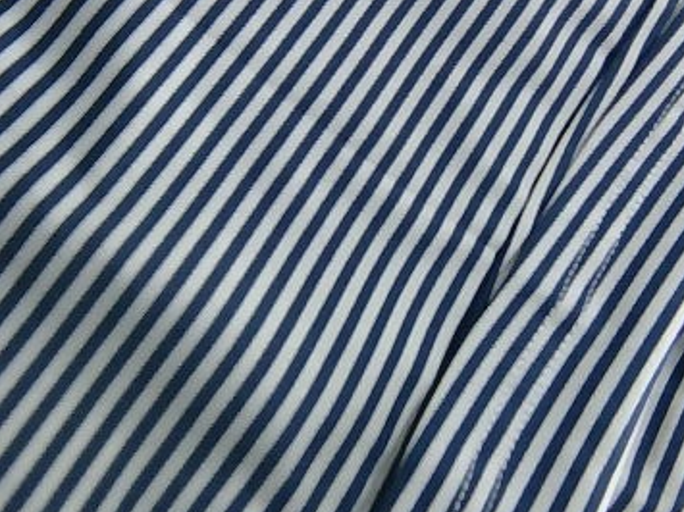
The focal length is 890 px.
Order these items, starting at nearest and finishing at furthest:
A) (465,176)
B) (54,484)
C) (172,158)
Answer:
(54,484), (172,158), (465,176)

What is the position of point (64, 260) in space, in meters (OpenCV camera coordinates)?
(-0.059, 0.001, 0.188)

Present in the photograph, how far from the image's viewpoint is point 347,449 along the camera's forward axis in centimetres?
20.1

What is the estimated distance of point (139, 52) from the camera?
0.204 m

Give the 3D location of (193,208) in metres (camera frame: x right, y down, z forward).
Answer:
(-0.034, -0.011, 0.201)

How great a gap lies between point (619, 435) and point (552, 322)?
0.098ft

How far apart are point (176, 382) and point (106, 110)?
0.063m

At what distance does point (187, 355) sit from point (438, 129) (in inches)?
3.45

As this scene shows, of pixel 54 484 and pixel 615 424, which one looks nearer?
pixel 54 484

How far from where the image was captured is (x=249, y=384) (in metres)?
0.193

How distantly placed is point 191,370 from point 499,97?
0.111m

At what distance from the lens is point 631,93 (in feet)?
0.813

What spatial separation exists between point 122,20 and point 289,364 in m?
0.089

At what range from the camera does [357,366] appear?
205 millimetres

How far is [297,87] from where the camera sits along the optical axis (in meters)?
0.218

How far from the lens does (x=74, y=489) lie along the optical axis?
0.183 m

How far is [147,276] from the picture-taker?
0.191 meters

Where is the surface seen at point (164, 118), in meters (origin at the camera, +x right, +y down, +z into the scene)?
(-0.041, -0.032, 0.203)

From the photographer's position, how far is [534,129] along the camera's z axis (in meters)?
0.240

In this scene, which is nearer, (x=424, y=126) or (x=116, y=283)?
(x=116, y=283)

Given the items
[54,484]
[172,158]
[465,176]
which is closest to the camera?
[54,484]

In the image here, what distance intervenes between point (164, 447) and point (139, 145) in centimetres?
6.7

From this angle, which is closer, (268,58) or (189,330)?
(189,330)
